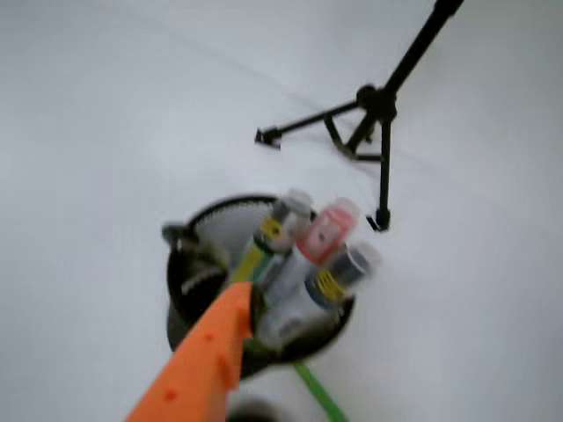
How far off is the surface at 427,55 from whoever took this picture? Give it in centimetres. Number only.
34.9
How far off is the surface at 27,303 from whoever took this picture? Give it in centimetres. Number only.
18.7
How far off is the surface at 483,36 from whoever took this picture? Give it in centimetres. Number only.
32.3
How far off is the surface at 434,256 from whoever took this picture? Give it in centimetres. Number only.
33.3
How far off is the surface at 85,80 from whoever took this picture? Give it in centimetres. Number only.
31.3
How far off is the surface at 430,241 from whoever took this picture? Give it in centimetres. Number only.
34.5
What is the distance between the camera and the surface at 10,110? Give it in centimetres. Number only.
26.1
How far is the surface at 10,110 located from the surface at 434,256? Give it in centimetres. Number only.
43.6
